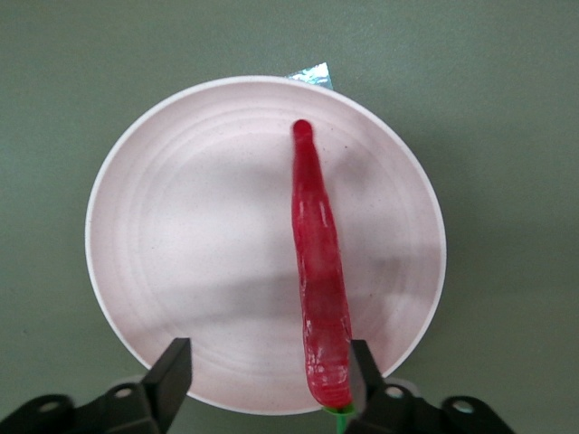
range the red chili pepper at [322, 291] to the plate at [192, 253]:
3 inches.
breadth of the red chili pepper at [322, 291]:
1 inch.
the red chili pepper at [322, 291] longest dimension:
6 inches.
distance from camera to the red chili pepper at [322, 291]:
7 inches.
